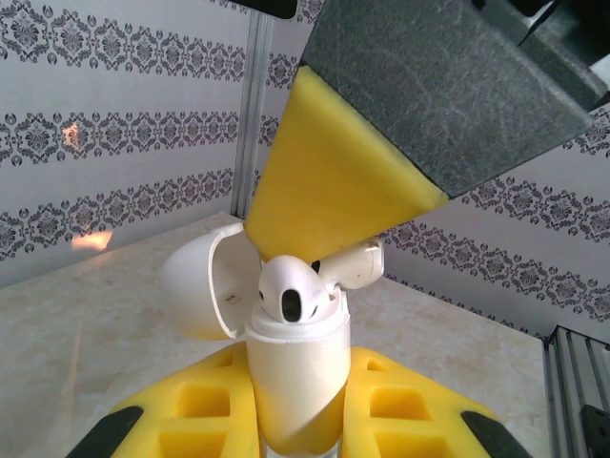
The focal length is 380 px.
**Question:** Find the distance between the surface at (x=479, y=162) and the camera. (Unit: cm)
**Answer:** Maybe 6.4 cm.

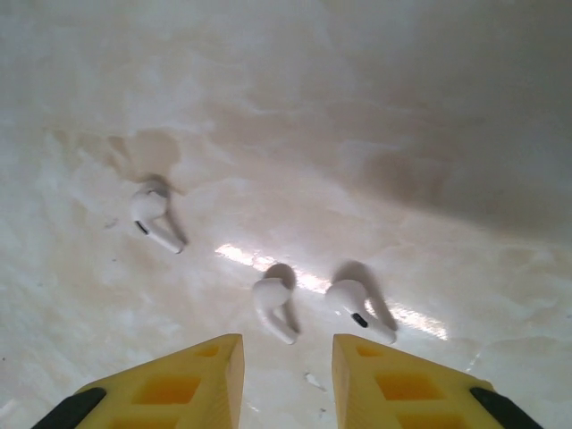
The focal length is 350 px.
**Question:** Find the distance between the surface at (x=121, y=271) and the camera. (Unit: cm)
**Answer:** Maybe 18.8 cm.

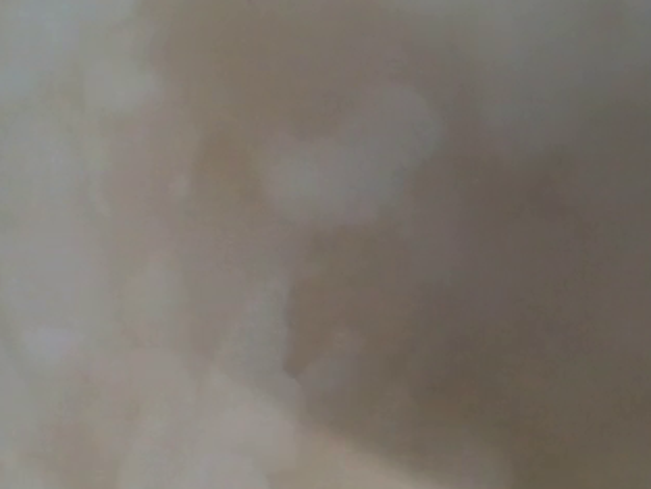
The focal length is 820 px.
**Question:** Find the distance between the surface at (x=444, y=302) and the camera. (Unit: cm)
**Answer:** Maybe 10.4 cm.

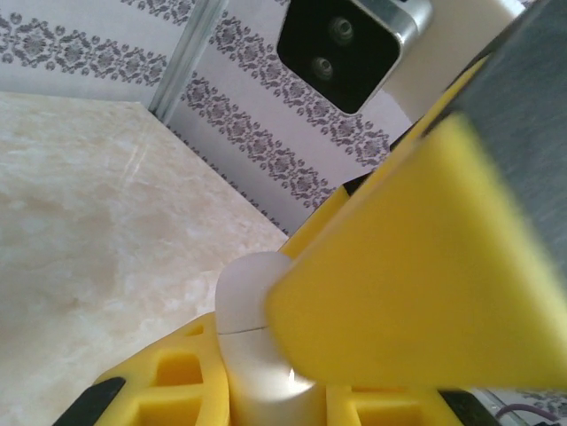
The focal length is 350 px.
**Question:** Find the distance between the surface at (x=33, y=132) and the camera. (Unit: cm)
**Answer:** Maybe 45.3 cm.

